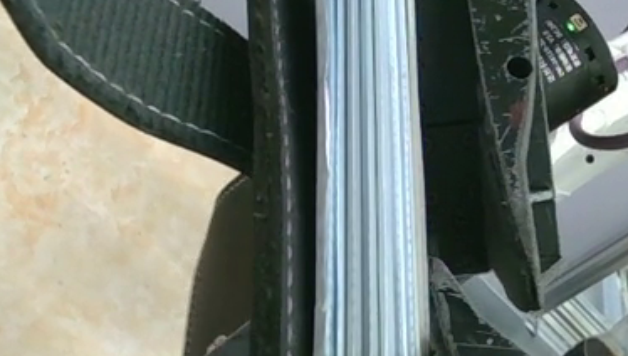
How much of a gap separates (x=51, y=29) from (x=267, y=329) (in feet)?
0.18

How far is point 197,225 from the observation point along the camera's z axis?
668 mm

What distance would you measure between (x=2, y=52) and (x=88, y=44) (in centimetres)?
57.6

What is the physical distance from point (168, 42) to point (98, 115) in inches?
22.46

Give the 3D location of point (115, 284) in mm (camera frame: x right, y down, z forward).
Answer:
(-152, 82, 569)

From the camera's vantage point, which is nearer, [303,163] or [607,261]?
[303,163]

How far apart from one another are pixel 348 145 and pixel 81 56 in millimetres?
43

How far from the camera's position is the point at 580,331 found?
1.04 meters

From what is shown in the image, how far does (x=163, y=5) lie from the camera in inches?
4.88

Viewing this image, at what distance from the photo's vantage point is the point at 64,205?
58.4cm

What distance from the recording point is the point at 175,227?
64.7 cm

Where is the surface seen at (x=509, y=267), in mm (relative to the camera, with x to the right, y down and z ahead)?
(47, 21, 170)

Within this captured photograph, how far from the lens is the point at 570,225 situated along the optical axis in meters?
0.94

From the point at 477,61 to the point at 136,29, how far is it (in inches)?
4.77

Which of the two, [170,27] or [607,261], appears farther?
[607,261]

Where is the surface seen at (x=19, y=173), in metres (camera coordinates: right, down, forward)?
(-0.224, -0.003, 0.572)

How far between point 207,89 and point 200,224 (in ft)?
1.81

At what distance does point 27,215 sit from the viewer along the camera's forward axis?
1.819 feet

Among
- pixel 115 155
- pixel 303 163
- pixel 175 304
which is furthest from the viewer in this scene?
pixel 115 155

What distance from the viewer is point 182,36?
126 millimetres

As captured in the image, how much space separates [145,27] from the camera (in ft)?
0.40

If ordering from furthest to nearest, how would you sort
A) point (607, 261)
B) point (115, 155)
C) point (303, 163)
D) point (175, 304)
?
point (607, 261) > point (115, 155) > point (175, 304) > point (303, 163)

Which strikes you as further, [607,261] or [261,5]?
[607,261]
